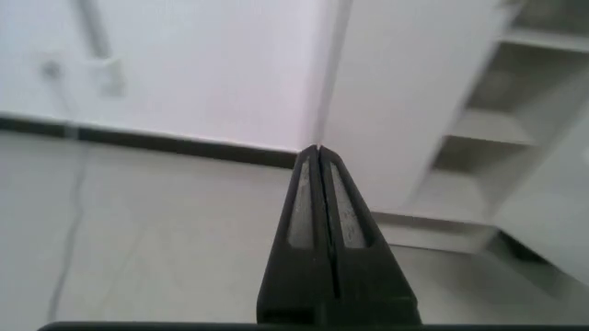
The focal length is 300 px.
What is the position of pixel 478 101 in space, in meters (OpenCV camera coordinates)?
(0.519, -0.187, 0.837)

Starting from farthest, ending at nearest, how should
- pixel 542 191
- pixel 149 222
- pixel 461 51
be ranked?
1. pixel 149 222
2. pixel 542 191
3. pixel 461 51

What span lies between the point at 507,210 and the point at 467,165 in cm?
20.4

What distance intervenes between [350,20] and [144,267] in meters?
0.75

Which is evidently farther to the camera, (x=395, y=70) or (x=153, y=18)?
(x=153, y=18)

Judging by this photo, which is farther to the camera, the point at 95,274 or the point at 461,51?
the point at 95,274

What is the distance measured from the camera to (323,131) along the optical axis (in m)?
0.63

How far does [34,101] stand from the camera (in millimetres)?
945

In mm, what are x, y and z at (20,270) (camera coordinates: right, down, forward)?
(-680, 257, 737)

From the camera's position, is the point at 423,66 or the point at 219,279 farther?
the point at 219,279

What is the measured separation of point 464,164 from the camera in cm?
92.6

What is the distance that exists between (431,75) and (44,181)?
110.5 cm

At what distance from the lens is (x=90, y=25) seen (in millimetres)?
780

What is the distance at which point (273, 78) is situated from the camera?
0.86 meters

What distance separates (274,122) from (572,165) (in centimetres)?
74.4

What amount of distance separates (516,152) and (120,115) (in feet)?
3.77

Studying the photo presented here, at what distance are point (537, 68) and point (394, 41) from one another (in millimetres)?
470

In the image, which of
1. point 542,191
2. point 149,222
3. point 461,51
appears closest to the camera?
point 461,51

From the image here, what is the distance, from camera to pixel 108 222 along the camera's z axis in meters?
0.85

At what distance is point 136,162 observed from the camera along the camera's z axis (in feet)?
3.30

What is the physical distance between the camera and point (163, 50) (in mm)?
826

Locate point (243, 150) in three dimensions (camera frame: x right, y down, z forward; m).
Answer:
(-0.171, -0.060, 1.021)

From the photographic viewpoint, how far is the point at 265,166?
41.58 inches
